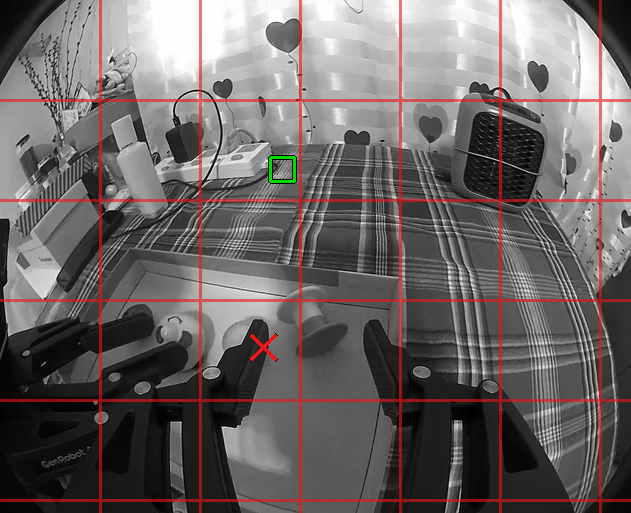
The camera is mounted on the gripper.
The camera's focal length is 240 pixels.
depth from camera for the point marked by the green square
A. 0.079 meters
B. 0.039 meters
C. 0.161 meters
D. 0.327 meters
D
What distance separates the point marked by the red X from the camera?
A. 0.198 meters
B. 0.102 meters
B
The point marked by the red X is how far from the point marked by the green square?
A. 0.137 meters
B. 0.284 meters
B
